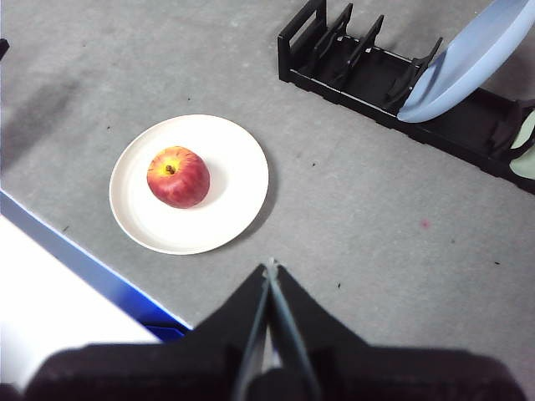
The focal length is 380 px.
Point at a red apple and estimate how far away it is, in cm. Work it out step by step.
Pixel: (178, 176)
Edges: (152, 159), (205, 195)
Apparent size = √((205 − 152)² + (195 − 159)²) = 64 px
Actual size ≈ 7.5 cm
Depth = focal length × actual size ÷ apparent size = 380 × 7.5 ÷ 64 = 44.5 cm
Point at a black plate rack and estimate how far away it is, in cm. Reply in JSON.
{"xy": [368, 75], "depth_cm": 56.7}
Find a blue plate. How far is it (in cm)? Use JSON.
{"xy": [467, 63], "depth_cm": 40.0}
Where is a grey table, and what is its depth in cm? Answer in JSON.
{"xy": [351, 201], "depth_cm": 48.5}
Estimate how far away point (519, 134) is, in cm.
49.4
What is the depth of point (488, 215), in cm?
47.1
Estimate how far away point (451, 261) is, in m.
0.447
